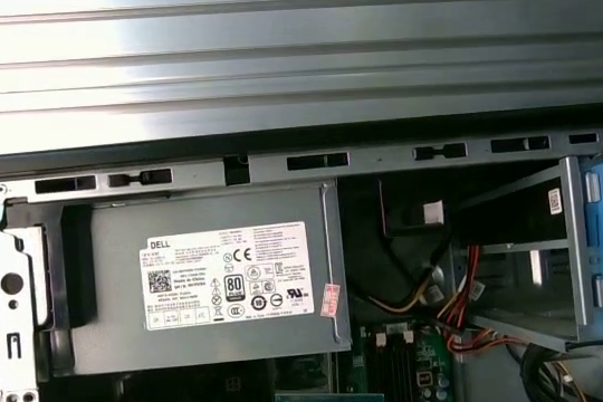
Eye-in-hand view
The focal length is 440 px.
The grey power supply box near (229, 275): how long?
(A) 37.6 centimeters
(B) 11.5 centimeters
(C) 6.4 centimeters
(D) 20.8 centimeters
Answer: B
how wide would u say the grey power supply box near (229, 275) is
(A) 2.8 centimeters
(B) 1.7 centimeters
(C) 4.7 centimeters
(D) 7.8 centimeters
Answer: D
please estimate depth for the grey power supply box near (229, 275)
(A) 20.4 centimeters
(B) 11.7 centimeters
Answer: A
